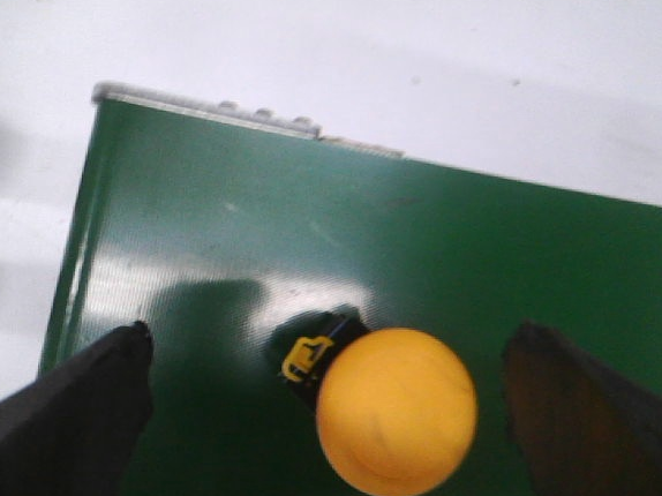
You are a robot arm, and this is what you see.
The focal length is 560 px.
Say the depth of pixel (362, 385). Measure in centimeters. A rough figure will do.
About 14 centimeters from the camera.

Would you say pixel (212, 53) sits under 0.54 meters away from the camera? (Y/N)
Y

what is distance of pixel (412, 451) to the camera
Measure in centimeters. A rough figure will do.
Close to 14 centimeters.

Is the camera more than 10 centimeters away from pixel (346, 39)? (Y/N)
Y

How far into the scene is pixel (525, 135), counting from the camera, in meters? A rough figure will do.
Roughly 0.30 meters from the viewpoint.

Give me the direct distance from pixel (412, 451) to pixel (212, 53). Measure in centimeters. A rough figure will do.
Estimated: 21 centimeters.

